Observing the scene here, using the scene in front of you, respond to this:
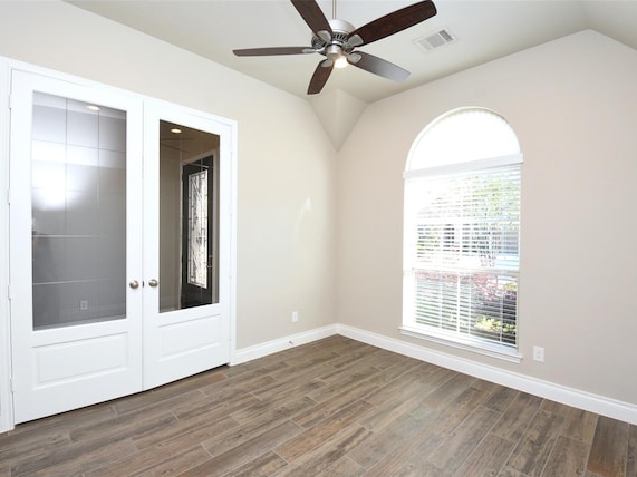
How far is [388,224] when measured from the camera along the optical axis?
413 centimetres

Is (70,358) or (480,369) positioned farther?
(480,369)

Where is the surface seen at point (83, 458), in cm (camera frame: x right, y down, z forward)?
(-150, 141, 208)

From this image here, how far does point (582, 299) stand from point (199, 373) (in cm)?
364

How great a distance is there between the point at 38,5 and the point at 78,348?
8.68ft

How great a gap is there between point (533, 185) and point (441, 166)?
0.95m

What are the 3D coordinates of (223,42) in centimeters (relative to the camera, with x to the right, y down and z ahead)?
(-89, -184, 304)

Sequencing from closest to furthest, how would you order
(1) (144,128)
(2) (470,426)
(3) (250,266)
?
(2) (470,426), (1) (144,128), (3) (250,266)

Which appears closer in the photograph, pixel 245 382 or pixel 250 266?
pixel 245 382

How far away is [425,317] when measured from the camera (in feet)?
12.7

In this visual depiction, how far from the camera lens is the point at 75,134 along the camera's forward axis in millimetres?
2642

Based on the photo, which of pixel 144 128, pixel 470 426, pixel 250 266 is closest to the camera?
pixel 470 426

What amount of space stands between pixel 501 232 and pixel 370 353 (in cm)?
203

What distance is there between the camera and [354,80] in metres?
3.69

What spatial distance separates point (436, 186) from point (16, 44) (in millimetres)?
3918

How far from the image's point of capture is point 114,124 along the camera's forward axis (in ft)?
9.23

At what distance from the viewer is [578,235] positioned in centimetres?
274

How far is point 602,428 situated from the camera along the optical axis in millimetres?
2415

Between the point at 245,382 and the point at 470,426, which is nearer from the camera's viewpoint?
the point at 470,426

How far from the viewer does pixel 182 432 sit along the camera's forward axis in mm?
2352

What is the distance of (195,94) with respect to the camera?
10.8 feet

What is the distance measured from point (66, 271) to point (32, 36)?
1783 millimetres

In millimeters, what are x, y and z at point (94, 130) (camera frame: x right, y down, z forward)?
(-1875, -901, 2723)
